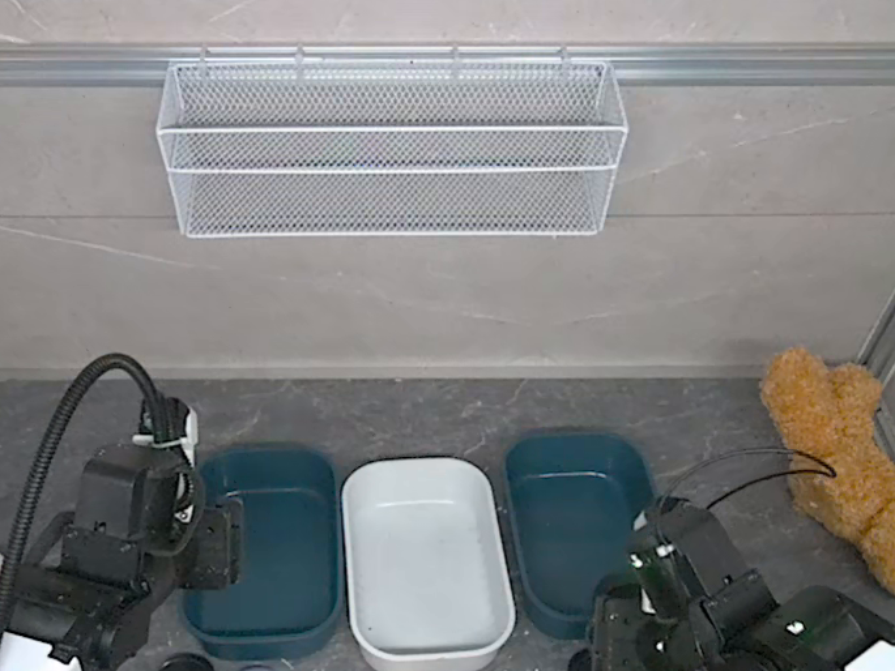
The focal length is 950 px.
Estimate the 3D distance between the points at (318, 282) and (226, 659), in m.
0.474
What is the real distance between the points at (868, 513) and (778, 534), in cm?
10.5
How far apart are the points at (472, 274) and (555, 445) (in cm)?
24.0
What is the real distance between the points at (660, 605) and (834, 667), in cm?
12.6
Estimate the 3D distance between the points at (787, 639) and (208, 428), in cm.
77.6
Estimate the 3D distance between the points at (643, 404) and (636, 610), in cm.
53.1
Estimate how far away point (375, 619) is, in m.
1.010
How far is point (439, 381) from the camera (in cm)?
123.9
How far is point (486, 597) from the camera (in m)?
1.018
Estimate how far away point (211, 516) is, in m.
0.723
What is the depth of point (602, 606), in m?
0.752
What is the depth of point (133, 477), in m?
0.591
